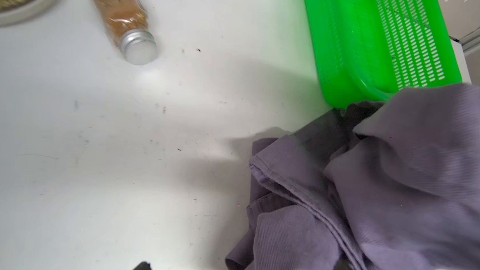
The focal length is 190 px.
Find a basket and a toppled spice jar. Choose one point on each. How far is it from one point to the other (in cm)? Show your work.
Basket: at (381, 39), depth ≈ 43.9 cm
Toppled spice jar: at (123, 13), depth ≈ 22.0 cm
Gap in the image plane ≈ 47.0 cm
Depth gap = 43.9 − 22.0 = 21.9 cm
Straight-line distance = √(gap in the image plane² + depth gap²) = √(47.0² + 21.9²) = 51.9 cm
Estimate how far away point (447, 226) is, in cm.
13.2
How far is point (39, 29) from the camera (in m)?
0.232
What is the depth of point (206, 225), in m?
0.247
